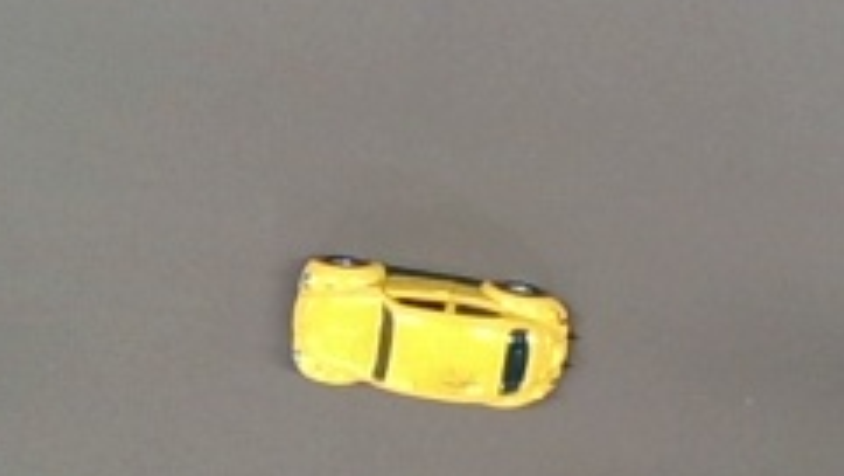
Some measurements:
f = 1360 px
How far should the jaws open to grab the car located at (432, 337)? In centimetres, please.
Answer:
4.5 centimetres
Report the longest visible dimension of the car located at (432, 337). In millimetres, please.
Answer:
108 millimetres
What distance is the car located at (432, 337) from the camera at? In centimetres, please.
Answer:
50.5 centimetres
